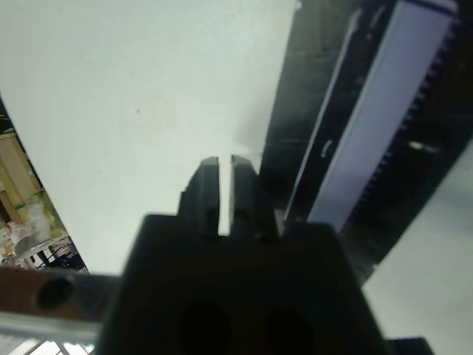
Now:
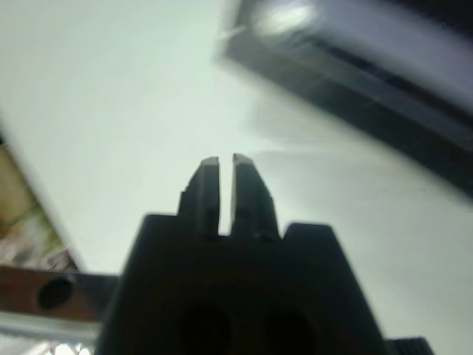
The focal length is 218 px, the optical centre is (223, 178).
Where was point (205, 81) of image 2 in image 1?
[230, 138]
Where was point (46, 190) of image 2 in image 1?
[55, 195]
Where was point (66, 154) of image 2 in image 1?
[77, 169]
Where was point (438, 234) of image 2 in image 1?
[461, 324]
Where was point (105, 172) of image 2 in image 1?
[116, 194]
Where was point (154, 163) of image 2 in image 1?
[169, 197]
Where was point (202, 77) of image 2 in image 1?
[228, 133]
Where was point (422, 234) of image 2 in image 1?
[446, 321]
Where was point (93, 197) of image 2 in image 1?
[103, 212]
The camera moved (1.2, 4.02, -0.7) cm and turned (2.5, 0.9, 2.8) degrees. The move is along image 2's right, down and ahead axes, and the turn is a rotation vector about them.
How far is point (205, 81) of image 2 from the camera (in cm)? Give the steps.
Match in image 1: (230, 138)
Lens distortion: small
Corrected for the turn = (230, 138) rotated by (-2.5, -0.9, -2.8) degrees = (225, 148)
Parallax in y = 148 − 81 = 67 px
Pixels from centre = 148 − 178 = -30 px
Depth = (focal length × move down − pixels from centre × move ahead) ÷ parallax = (218 × 4.02 − (-30) × (-0.7)) ÷ 67 = (876.36 − 21) ÷ 67 = 855.36 ÷ 67 = 12.8 cm
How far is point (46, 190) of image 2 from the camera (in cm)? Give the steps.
Match in image 1: (55, 195)
Lens distortion: small
Corrected for the turn = (55, 195) rotated by (-2.5, -0.9, -2.8) degrees = (50, 213)
Parallax in y = 213 − 190 = 23 px
Pixels from centre = 213 − 178 = 35 px
Depth = (focal length × move down − pixels from centre × move ahead) ÷ parallax = (218 × 4.02 − 35 × (-0.7)) ÷ 23 = (876.36 − (-24.5)) ÷ 23 = 900.86 ÷ 23 = 39.2 cm
